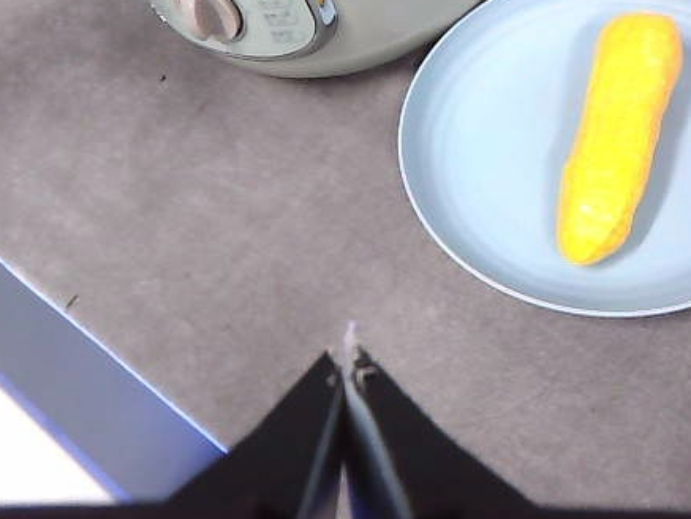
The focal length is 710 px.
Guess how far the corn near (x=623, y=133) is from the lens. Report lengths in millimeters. 325 millimeters
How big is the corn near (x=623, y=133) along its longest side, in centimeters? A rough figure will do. 13 centimeters
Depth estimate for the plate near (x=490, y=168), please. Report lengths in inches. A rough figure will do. 15 inches
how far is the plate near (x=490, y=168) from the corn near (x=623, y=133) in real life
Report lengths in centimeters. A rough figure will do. 7 centimeters
